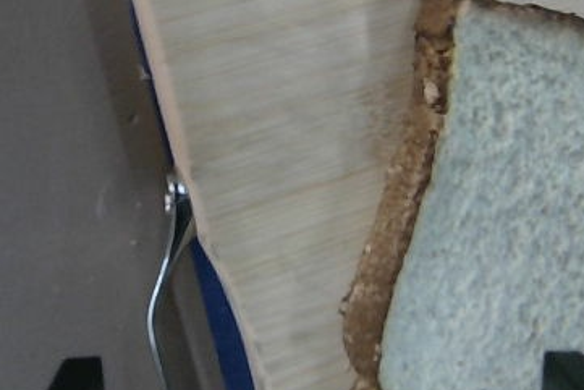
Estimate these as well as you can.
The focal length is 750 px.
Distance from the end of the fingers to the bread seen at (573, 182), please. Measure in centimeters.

8.0

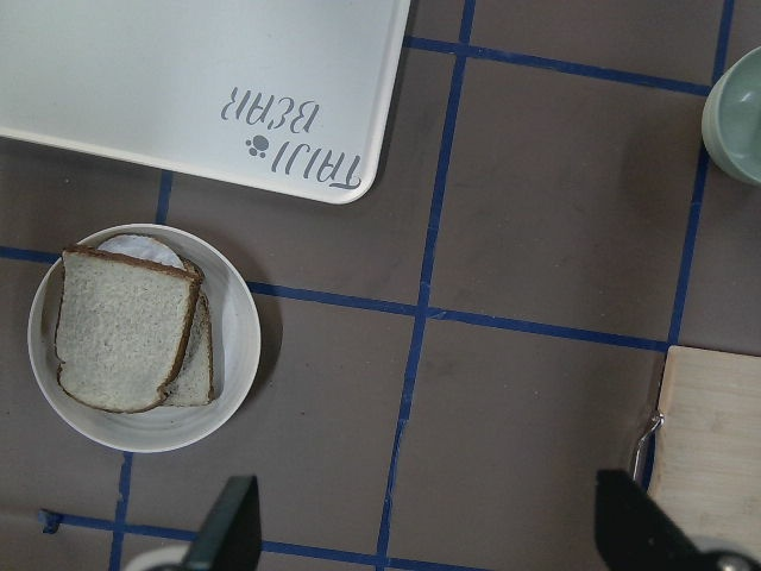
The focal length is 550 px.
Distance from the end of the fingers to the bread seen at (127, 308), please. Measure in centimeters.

37.4

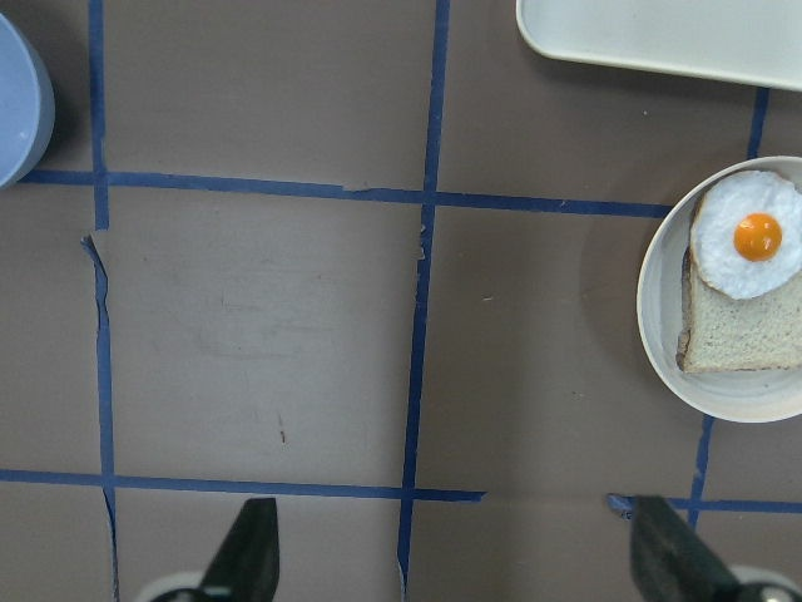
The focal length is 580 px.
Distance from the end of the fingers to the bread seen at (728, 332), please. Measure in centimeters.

36.4

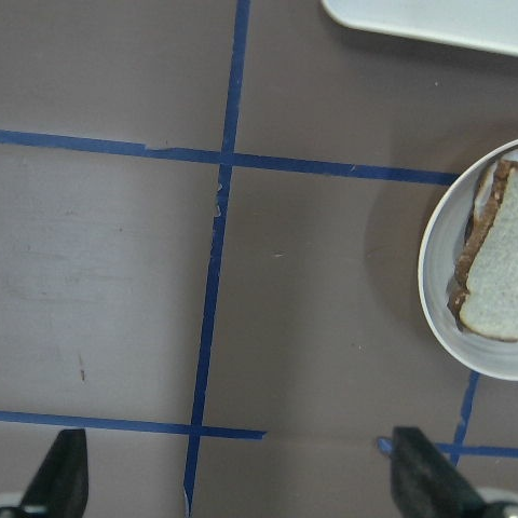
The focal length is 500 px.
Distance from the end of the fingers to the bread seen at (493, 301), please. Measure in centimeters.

33.5

